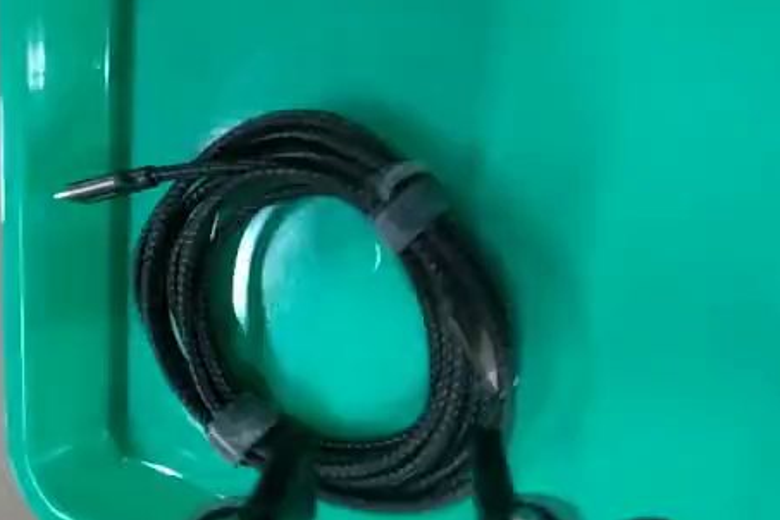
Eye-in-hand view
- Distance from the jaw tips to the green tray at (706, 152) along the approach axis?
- Approximately 0.031m.
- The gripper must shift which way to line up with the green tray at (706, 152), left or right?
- Right.
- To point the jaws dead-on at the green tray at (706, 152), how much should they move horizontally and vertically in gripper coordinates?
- Right: 0.082m, up: 0.071m.
